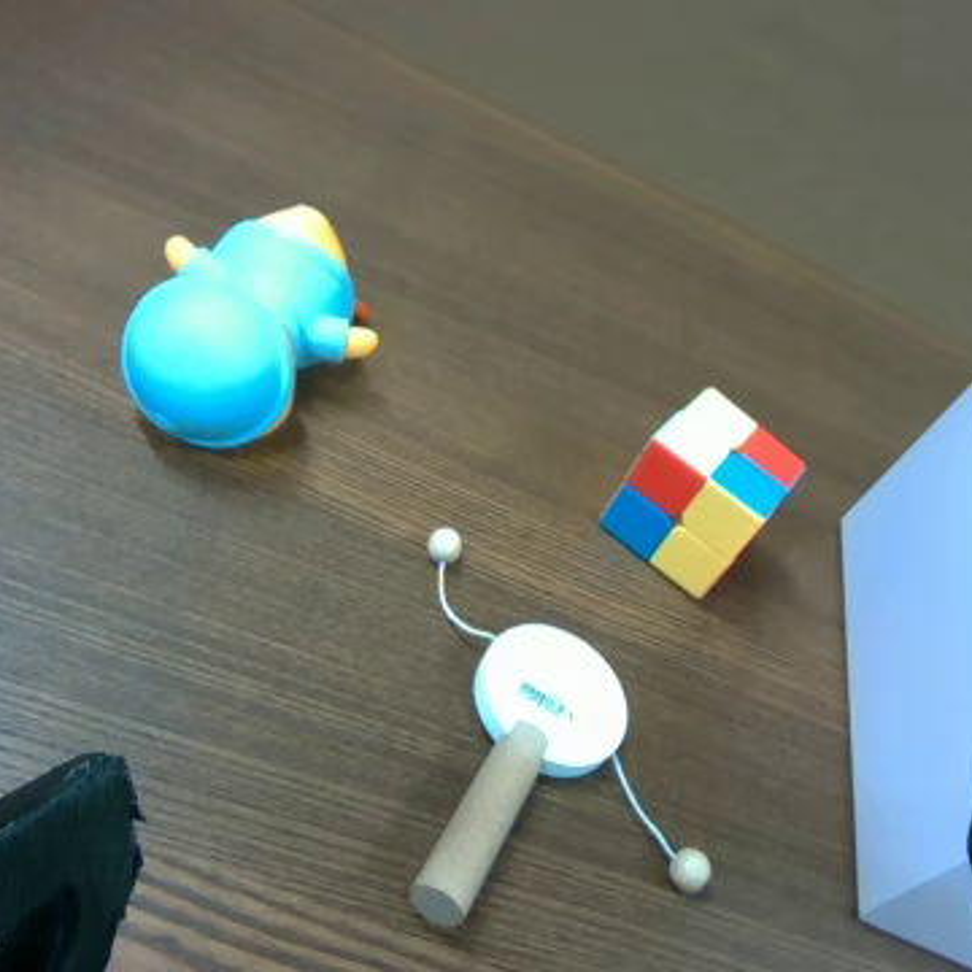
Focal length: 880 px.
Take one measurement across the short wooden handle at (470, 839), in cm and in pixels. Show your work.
Actual size ~ 6.0 cm
Edges: (430, 918), (531, 724)
Size in pixels = sqrt((531 - 430)**2 + (918 - 724)**2) = 219 px
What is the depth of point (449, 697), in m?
0.266
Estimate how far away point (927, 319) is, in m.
0.629
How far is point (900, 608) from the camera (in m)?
0.327
